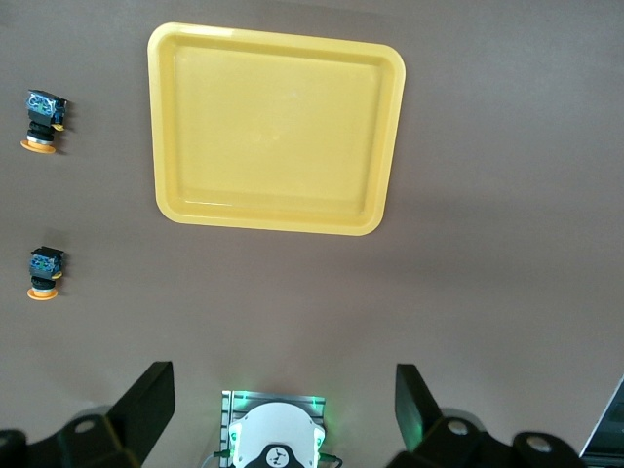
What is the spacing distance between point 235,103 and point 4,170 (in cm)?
35.5

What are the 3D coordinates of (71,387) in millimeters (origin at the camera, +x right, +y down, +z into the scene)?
(-450, 282, 693)

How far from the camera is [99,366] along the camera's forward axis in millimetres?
678

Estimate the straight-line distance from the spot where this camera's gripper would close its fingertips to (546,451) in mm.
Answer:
99

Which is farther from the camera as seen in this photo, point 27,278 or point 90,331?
point 90,331

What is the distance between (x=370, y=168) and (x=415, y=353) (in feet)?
1.17

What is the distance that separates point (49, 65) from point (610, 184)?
84.1 centimetres

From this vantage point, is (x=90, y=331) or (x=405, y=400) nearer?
(x=405, y=400)

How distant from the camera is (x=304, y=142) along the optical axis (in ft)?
1.80

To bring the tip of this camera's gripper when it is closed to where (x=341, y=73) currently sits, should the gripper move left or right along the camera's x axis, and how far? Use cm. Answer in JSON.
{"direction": "right", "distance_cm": 4.8}

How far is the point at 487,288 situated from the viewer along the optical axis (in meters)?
0.65

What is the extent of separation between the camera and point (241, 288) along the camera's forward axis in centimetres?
63.1

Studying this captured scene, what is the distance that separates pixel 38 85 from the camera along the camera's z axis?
1.669ft

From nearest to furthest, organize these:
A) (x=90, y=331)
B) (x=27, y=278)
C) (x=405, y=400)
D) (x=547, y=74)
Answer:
(x=405, y=400) → (x=547, y=74) → (x=27, y=278) → (x=90, y=331)

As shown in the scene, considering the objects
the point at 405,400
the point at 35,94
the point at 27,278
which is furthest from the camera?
the point at 27,278

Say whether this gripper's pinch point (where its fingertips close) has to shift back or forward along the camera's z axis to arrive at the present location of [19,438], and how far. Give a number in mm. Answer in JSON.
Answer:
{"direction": "back", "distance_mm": 58}

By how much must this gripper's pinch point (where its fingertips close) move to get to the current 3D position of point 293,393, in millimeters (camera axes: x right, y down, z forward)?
(-28, 241, 552)

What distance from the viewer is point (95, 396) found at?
0.70m

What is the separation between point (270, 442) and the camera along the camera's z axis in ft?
2.09

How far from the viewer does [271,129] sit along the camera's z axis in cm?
54.1

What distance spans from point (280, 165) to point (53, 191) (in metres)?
0.34

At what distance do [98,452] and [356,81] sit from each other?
517 mm

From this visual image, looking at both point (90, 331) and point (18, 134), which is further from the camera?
point (90, 331)

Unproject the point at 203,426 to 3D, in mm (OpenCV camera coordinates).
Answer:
(-219, 377, 739)

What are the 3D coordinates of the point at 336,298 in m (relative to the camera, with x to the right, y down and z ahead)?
(0.038, 0.108, 0.644)

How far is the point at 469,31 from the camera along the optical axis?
1.655ft

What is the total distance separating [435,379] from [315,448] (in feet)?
0.85
